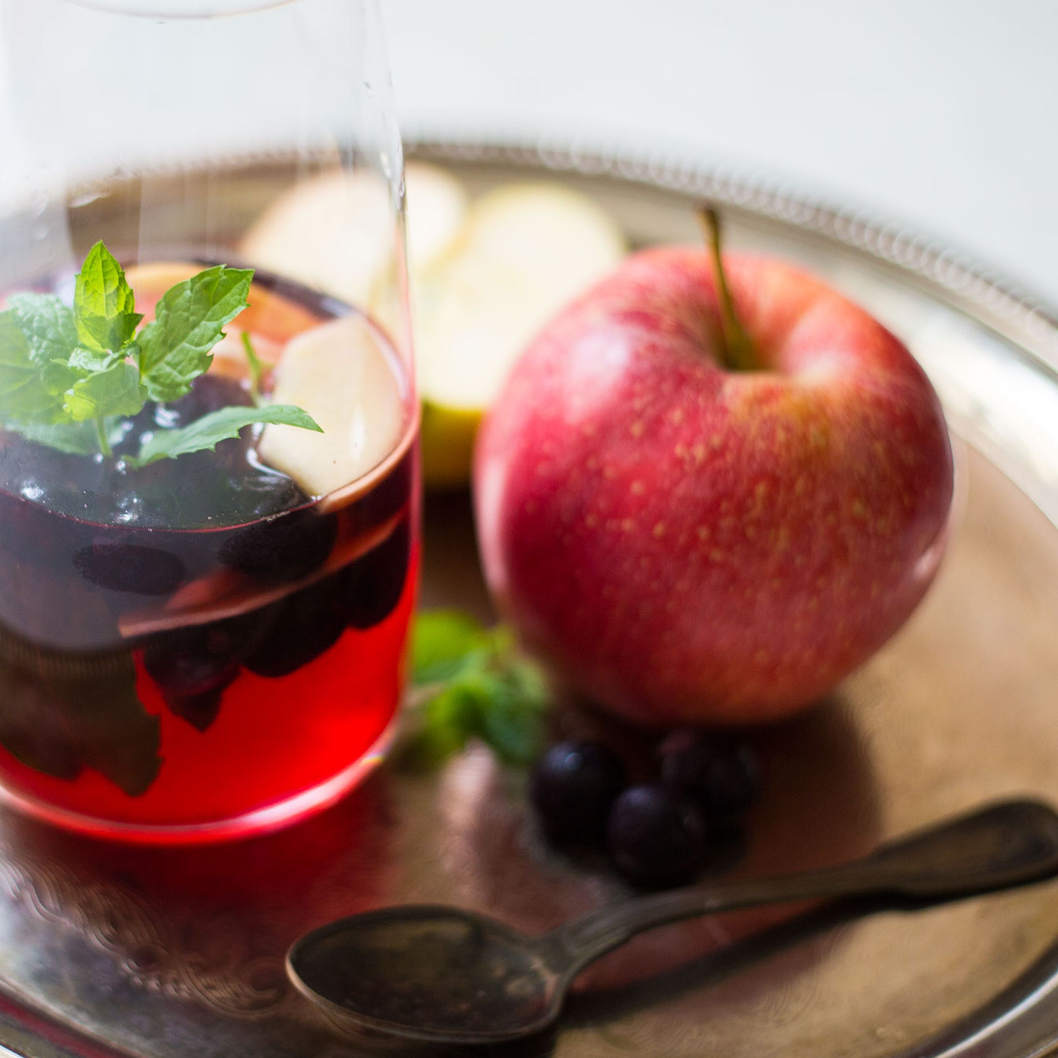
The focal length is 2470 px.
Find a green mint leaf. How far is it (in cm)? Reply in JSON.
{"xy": [219, 429], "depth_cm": 38.4}
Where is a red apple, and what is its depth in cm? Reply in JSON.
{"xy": [710, 492], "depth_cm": 41.8}
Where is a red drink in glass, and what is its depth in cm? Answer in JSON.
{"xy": [172, 611], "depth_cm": 38.5}
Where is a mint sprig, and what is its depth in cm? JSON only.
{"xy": [106, 361], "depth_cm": 38.0}
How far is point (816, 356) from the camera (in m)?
0.437
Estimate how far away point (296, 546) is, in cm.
38.6
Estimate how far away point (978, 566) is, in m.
0.482
